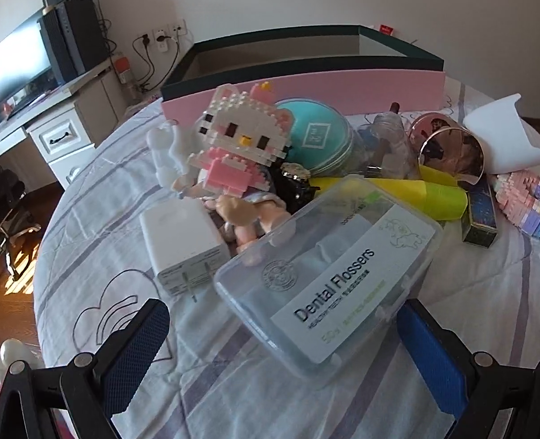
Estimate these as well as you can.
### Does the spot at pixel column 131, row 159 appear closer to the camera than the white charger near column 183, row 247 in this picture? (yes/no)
no

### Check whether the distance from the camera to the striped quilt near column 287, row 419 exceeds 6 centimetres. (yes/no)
yes

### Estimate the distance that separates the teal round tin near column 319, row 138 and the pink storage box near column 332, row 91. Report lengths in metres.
approx. 0.111 metres

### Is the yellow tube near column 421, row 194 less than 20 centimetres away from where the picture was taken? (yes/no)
yes

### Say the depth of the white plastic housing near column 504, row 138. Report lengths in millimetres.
approx. 125 millimetres

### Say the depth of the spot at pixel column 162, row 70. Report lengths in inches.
approx. 46.6 inches

